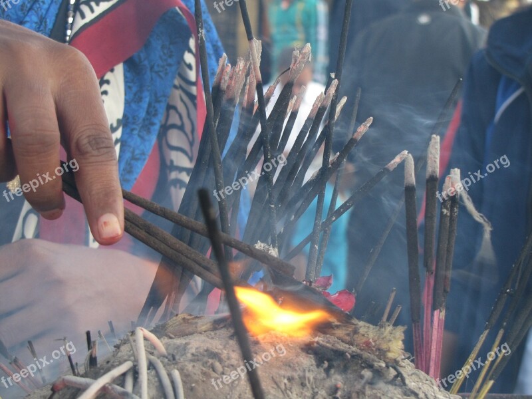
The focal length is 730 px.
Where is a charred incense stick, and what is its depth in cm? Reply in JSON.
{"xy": [431, 239], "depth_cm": 40.8}
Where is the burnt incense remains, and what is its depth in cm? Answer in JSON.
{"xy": [412, 260], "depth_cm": 40.5}
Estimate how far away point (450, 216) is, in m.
0.417
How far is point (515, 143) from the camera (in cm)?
60.4
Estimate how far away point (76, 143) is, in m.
0.372
